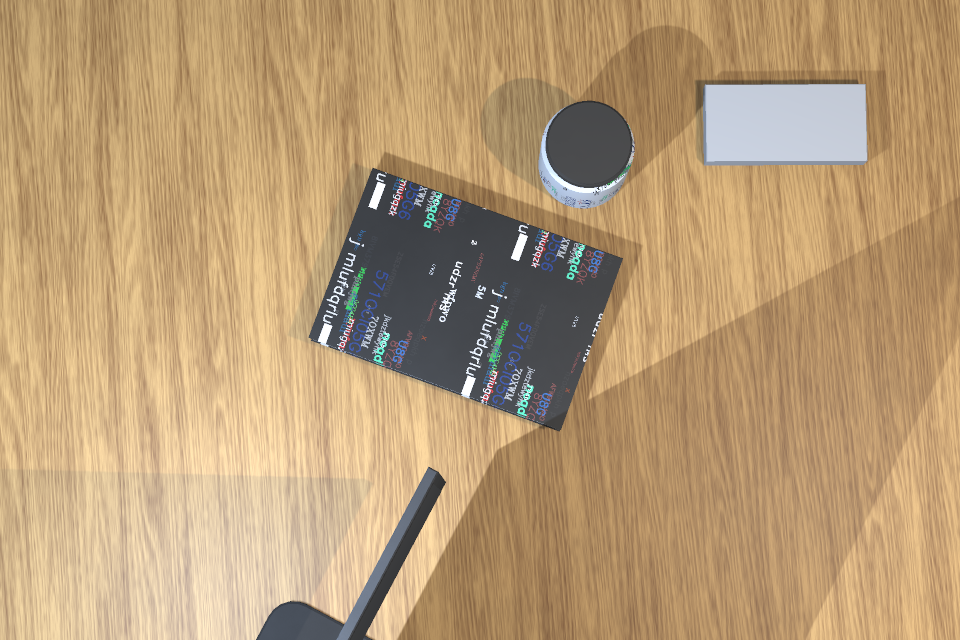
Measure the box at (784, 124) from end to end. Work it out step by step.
Actual size ≈ 15.2 cm
Opposite edges: (703, 124), (866, 124)
Apparent size = 866 - 703 = 163 px
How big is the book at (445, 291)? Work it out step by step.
Actual size ≈ 24.6 cm
Opposite edges: (340, 253), (591, 345)
Apparent size = √((591 - 340)² + (345 - 253)²) = 267 px
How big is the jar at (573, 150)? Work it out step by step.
Actual size ≈ 8.1 cm
Opposite edges: (542, 140), (628, 168)
Apparent size = √((628 - 542)² + (168 - 140)²) = 90 px
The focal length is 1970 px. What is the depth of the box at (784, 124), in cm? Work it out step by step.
Depth = focal length · actual size / apparent size = 1970 · 15.2 / 163 = 183.7 cm
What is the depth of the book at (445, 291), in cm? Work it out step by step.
Depth = focal length · actual size / apparent size = 1970 · 24.6 / 267 = 181.5 cm
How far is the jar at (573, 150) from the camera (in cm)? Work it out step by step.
Depth = focal length · actual size / apparent size = 1970 · 8.1 / 90 = 177.3 cm
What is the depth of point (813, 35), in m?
1.875
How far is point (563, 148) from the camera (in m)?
1.751
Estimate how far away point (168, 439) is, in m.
1.835
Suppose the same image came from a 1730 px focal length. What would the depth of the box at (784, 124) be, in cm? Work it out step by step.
Depth = focal length · actual size / apparent size = 1730 · 15.2 / 163 = 161.3 cm
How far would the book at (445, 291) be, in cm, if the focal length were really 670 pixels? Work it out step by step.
Depth = focal length · actual size / apparent size = 670 · 24.6 / 267 = 61.7 cm
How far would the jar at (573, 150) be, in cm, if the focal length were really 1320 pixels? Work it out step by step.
Depth = focal length · actual size / apparent size = 1320 · 8.1 / 90 = 118.8 cm
